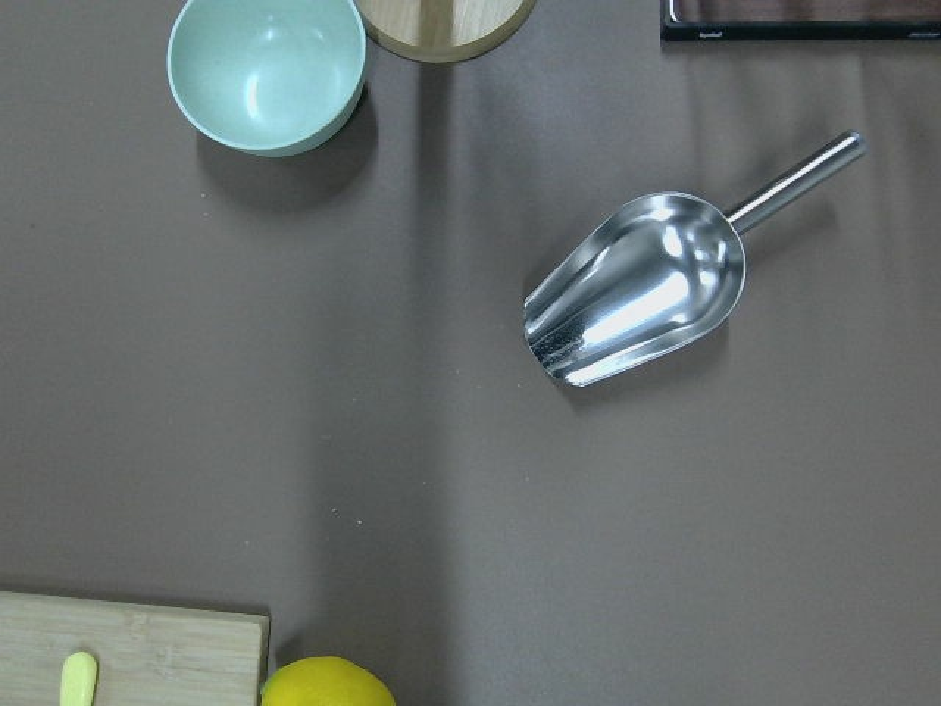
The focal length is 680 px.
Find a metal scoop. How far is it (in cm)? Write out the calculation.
Position in the image: (655, 278)
Opposite edges: (671, 193), (730, 311)
Size in the image = √((730 − 671)² + (311 − 193)²) = 132 px
Physical size ≈ 8.4 cm
Depth = focal length × physical size ÷ size in the image = 680 × 8.4 ÷ 132 = 43.3 cm
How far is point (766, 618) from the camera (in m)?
0.440
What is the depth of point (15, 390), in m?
0.492
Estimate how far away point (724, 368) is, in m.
0.460
